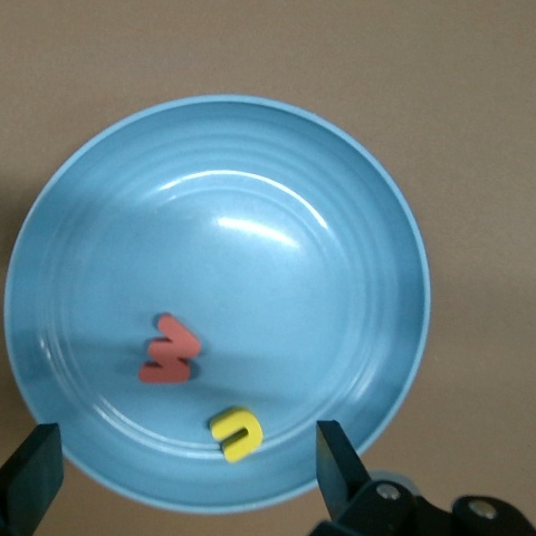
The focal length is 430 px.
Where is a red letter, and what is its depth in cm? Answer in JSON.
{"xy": [171, 351], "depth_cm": 21.0}
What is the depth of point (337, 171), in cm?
20.2
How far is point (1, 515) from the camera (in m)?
0.107
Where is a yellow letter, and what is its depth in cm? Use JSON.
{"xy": [236, 433], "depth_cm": 22.4}
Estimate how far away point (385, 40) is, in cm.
21.0
